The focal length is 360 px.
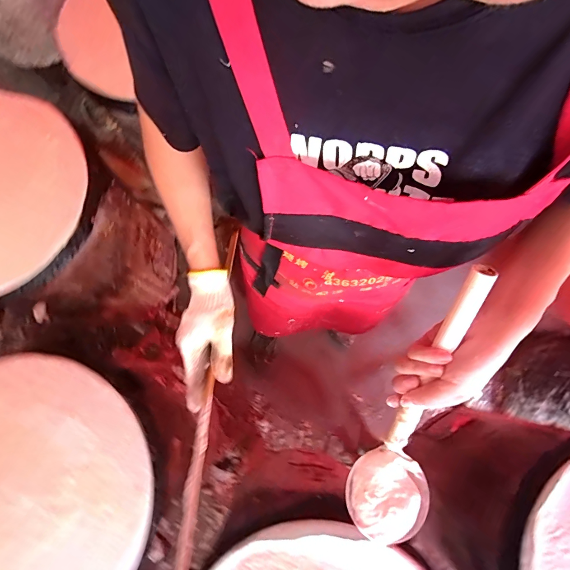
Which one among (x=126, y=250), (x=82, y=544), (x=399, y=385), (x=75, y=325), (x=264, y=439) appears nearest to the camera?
(x=399, y=385)

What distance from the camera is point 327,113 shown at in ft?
0.80

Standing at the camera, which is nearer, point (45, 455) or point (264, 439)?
point (45, 455)

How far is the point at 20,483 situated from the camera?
0.48 meters

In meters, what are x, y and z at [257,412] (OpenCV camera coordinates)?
(-0.102, 0.477, 1.338)

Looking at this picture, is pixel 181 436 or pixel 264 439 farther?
pixel 264 439

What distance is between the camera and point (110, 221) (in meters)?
0.71

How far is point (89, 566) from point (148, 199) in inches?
45.07

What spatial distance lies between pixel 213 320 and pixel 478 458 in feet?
2.21

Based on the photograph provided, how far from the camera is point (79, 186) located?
616 mm

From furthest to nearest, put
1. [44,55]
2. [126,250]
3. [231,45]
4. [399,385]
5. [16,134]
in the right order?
1. [44,55]
2. [126,250]
3. [16,134]
4. [399,385]
5. [231,45]

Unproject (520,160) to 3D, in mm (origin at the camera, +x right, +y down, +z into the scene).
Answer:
(149, -78, 226)

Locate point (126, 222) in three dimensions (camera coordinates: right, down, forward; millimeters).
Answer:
(-345, -135, 778)

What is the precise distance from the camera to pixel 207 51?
0.773 feet

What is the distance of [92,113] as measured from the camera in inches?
32.12

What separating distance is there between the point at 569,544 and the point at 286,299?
521 millimetres

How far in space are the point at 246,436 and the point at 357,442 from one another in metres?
0.41

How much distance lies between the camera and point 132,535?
47.3 centimetres

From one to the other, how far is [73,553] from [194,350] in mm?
314

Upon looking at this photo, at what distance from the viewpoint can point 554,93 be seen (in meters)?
0.19

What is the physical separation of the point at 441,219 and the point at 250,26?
179 mm

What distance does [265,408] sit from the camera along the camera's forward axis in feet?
4.43

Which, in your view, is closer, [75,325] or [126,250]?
[126,250]
